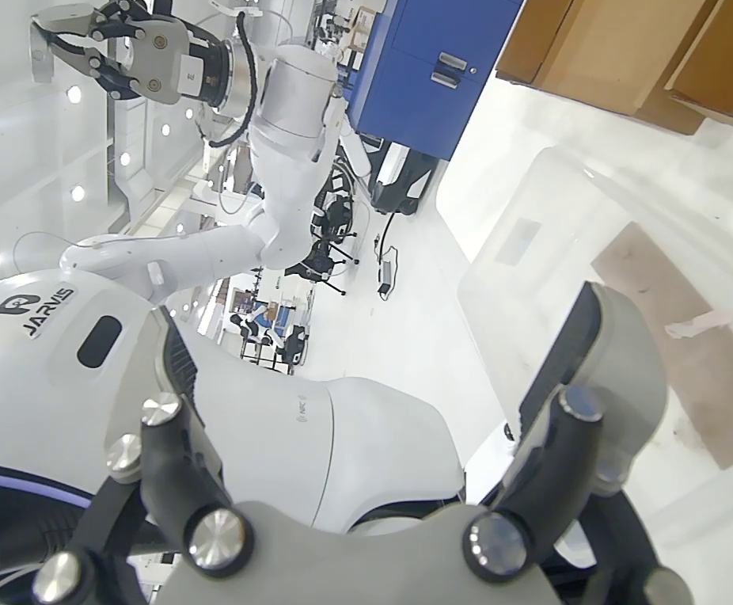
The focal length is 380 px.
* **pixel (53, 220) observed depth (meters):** 3.94
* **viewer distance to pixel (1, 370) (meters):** 0.29
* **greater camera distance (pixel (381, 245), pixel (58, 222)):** pixel (58, 222)
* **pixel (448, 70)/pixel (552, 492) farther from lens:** pixel (448, 70)
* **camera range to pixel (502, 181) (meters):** 0.58
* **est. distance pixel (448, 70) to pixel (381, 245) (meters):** 1.98
